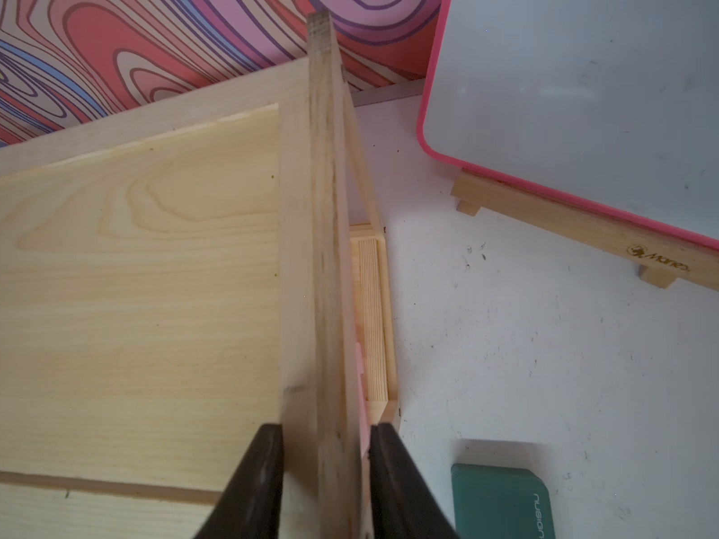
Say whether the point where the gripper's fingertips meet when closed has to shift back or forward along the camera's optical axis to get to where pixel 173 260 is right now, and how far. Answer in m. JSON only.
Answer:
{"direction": "forward", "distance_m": 0.031}

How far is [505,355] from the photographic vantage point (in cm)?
29.0

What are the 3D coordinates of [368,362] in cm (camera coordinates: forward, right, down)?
(28.8, 0.7, 8.2)

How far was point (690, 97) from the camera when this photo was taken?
19.1cm

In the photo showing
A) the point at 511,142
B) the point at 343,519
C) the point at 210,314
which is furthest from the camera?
the point at 511,142

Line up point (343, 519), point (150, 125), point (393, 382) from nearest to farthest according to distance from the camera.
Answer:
1. point (343, 519)
2. point (150, 125)
3. point (393, 382)

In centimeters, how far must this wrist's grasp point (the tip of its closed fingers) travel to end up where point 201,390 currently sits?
5.4

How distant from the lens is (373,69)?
1.209 ft

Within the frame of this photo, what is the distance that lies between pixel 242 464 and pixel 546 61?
26.4cm

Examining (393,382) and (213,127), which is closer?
(213,127)

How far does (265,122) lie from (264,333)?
0.087 m

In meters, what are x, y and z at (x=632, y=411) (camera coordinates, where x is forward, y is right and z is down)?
(0.266, 0.219, 0.107)

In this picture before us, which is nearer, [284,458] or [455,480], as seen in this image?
[284,458]

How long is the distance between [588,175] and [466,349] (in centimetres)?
16.2

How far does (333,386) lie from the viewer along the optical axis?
8.6cm

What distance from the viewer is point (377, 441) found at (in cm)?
8.5

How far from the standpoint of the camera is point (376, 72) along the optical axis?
373 mm

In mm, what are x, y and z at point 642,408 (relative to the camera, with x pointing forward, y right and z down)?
(266, 226, 104)

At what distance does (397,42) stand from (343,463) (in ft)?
1.276

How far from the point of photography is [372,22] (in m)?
0.321

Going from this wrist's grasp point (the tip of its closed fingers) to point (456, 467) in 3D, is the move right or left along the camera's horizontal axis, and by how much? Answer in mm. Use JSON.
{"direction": "right", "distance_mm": 90}

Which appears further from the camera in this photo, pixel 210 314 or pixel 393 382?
pixel 393 382

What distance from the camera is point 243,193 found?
12.6 centimetres

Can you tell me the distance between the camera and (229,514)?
0.192 feet

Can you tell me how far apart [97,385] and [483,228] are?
1.046 feet

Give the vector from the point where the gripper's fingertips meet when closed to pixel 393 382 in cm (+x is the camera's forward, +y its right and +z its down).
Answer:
(19.6, 3.9, 5.0)

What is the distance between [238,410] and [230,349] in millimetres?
21
